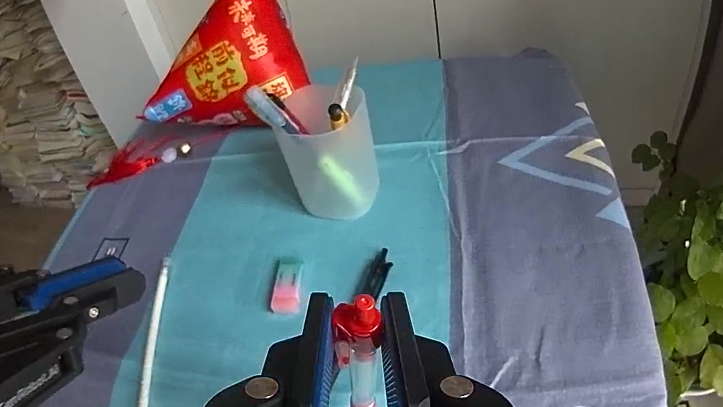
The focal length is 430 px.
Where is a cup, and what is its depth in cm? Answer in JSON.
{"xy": [332, 165], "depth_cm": 31.6}
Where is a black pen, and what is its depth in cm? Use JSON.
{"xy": [377, 265], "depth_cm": 31.7}
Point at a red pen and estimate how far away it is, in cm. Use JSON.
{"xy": [360, 359], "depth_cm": 12.0}
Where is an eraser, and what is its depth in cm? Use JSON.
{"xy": [288, 283], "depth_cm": 31.7}
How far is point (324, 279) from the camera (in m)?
0.325
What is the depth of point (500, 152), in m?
0.384
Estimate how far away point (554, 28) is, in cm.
65.1
